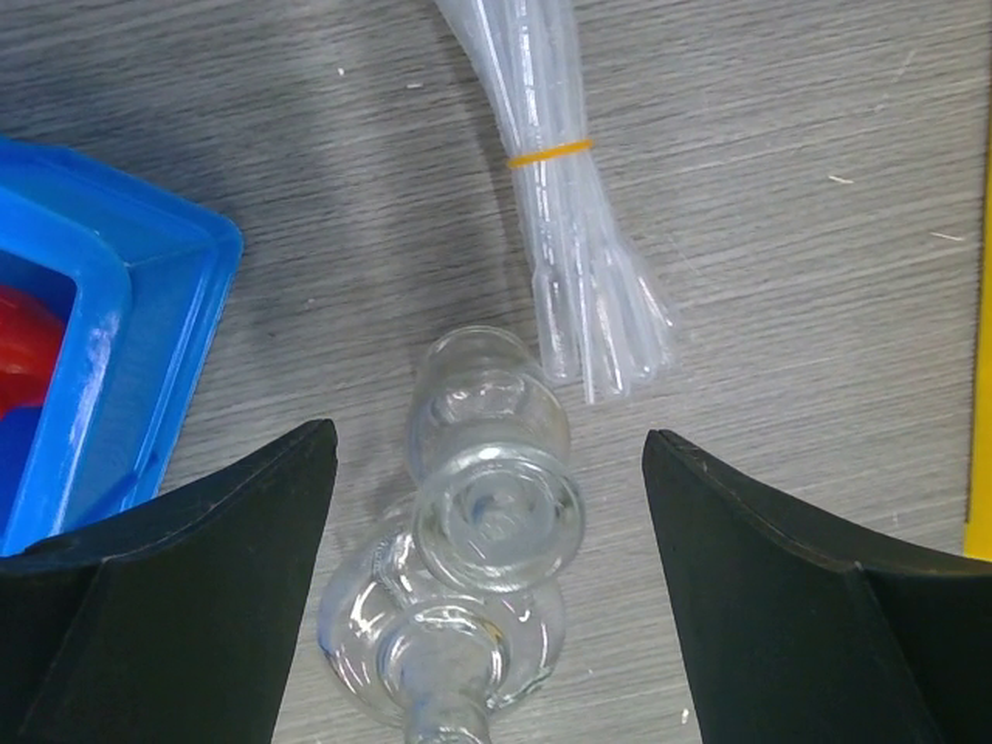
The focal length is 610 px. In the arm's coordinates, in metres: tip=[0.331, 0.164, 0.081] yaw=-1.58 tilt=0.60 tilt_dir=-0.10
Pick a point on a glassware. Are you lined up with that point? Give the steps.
Glassware: at (501, 510)
Going straight down, the gripper lands at: (486, 444)
Offset right in the image ~ 0.002 m
Offset up in the image ~ -0.006 m
Image right, in the arm's axes = (cos(yaw), sin(yaw)) = (cos(-1.58), sin(-1.58)) = (-0.009, -1.000)
Image up, in the arm's axes = (-sin(yaw), cos(yaw)) = (1.000, -0.009)
Move = offset right * image right + offset up * image up = 0.002 * (-0.009, -1.000) + (-0.006) * (1.000, -0.009) = (-0.006, -0.002) m
New position = tip + move = (0.331, 0.164) + (-0.006, -0.002) = (0.325, 0.162) m
Distance to move = sqrt((-0.006)**2 + (-0.002)**2) = 0.006 m
Lined up (within 0.02 m)? 0.006 < 0.02, so yes
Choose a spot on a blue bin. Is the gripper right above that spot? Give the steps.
Blue bin: at (143, 357)
Going straight down, the gripper lands at: (486, 444)
Offset right in the image ~ -0.088 m
Offset up in the image ~ 0.019 m
Image right, in the arm's axes = (cos(yaw), sin(yaw)) = (cos(-1.58), sin(-1.58)) = (-0.009, -1.000)
Image up, in the arm's axes = (-sin(yaw), cos(yaw)) = (1.000, -0.009)
Move = offset right * image right + offset up * image up = -0.088 * (-0.009, -1.000) + 0.019 * (1.000, -0.009) = (0.020, 0.088) m
New position = tip + move = (0.331, 0.164) + (0.020, 0.088) = (0.351, 0.252) m
Distance to move = sqrt(0.020**2 + 0.088**2) = 0.090 m
Lined up (within 0.02 m)? 0.090 >= 0.02, so no
